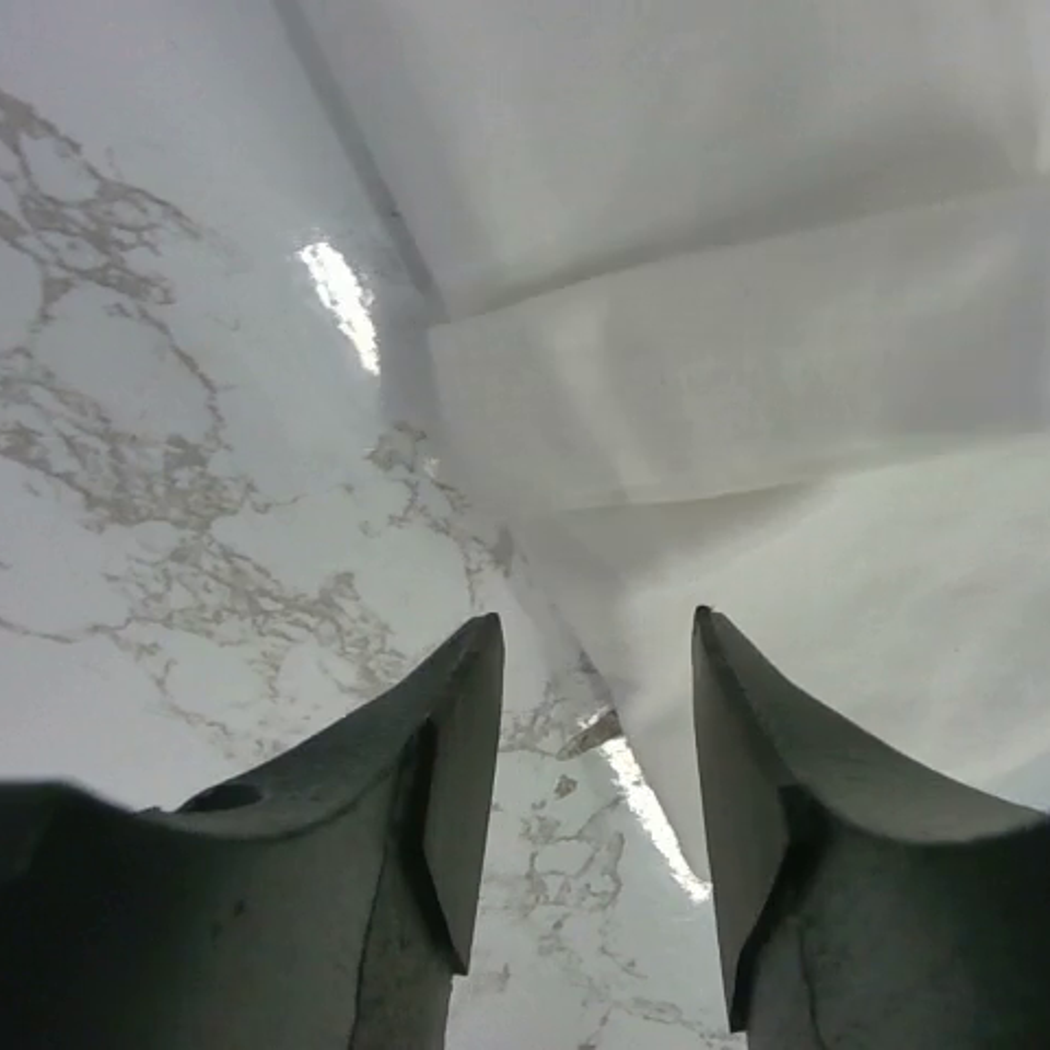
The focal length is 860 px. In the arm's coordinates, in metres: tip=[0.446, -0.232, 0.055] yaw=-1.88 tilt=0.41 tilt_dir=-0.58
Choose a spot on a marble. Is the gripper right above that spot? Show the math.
Marble: pixel (176, 541)
Where the gripper would land: (579, 559)
Gap right in the picture ≈ -0.082 m
Gap up in the picture ≈ 0.002 m
Picture right, in the arm's axes = (cos(yaw), sin(yaw)) = (cos(-1.88), sin(-1.88)) = (-0.304, -0.953)
Picture up, in the arm's axes = (-sin(yaw), cos(yaw)) = (0.953, -0.304)
Move = gap right × picture right + gap up × picture up = -0.082 × (-0.304, -0.953) + 0.002 × (0.953, -0.304) = (0.027, 0.078) m
Target = tip + move = (0.446, -0.232) + (0.027, 0.078) = (0.473, -0.154) m
Distance to move = √(0.027² + 0.078²) = 0.083 m
Lined up (within 0.02 m)? 0.083 ≥ 0.02, so no
